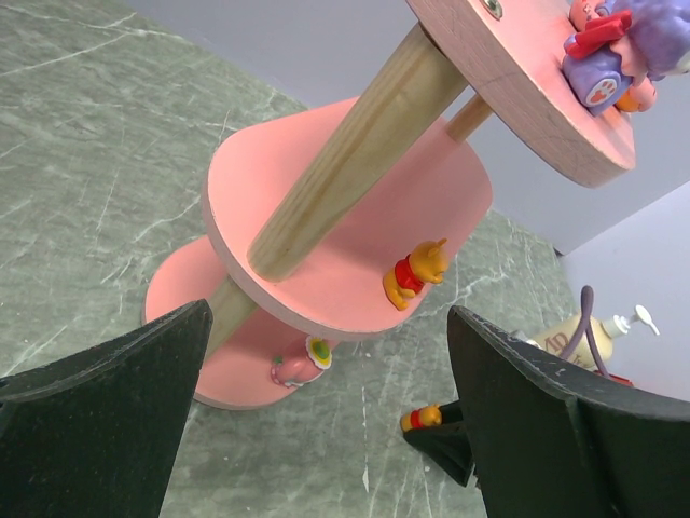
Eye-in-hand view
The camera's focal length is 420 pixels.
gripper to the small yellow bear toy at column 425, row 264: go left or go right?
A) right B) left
A
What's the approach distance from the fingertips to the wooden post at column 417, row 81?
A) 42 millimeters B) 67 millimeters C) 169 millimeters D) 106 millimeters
B
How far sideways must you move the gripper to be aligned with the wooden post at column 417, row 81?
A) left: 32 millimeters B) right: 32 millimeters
B
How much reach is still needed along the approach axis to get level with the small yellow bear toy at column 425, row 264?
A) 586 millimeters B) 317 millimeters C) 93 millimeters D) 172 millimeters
C
